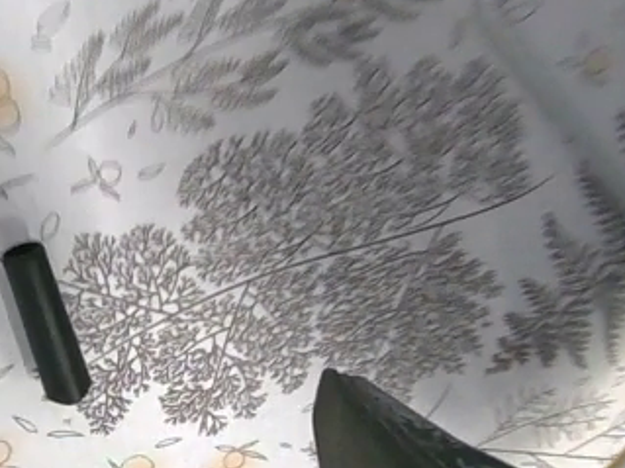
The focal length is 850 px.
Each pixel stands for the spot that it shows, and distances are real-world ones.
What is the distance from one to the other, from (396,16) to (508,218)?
0.242ft

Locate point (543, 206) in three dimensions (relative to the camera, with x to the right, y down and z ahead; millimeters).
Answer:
(68, -8, 274)

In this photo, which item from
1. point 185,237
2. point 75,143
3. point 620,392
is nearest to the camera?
point 75,143

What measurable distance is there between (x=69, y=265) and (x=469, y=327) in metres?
0.130

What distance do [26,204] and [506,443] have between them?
0.605 ft

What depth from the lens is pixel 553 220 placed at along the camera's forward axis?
27.7 cm

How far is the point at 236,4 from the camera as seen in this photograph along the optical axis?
0.210 meters

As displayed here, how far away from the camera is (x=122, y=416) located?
0.749ft

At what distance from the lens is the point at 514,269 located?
0.276 meters

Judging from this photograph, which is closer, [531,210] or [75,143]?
[75,143]

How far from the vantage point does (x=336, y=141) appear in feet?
0.769

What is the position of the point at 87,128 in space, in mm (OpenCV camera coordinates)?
(-55, -26, 201)

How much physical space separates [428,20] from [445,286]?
0.259ft

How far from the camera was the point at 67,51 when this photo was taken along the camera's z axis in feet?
0.637

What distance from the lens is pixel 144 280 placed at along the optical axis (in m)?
0.220

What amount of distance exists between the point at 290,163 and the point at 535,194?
0.273 ft

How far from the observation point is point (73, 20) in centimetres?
19.3

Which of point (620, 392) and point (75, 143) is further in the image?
point (620, 392)

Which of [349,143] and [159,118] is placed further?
[349,143]

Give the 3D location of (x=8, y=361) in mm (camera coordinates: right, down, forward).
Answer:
(-79, 33, 208)

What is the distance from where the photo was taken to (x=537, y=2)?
25.1 cm

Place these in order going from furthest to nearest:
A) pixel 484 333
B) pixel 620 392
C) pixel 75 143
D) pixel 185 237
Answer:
pixel 620 392 → pixel 484 333 → pixel 185 237 → pixel 75 143

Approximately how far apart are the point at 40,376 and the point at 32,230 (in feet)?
0.134
